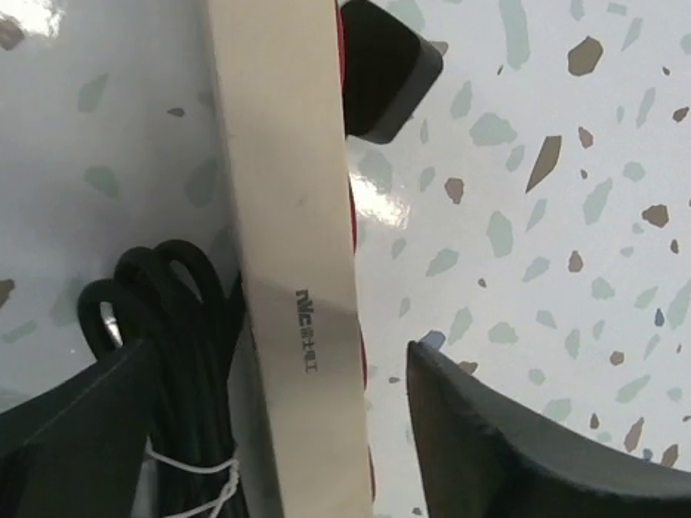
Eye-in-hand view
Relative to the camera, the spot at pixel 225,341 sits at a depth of 18.6 centimetres.
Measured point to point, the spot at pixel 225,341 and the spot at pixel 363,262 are 6.2 centimetres apart.
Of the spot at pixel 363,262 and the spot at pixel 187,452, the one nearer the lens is the spot at pixel 187,452.
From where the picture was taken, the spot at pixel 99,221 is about 17.6 centimetres away.
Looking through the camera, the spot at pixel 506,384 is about 27.0 centimetres away.
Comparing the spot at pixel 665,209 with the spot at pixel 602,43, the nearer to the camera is the spot at pixel 602,43.
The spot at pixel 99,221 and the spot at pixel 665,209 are 25.6 centimetres apart.
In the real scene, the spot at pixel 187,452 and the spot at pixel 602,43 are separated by 22.6 centimetres, point to point.
